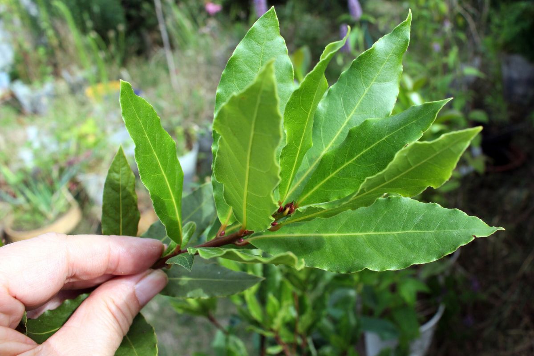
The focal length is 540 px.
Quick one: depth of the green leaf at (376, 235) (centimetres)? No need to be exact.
approx. 21 cm
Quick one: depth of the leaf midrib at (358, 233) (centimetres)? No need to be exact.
approx. 21 cm
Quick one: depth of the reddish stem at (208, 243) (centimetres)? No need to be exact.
approx. 24 cm
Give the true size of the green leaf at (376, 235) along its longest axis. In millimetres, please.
approx. 95 mm
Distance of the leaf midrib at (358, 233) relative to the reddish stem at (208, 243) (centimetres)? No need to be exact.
approx. 7 cm
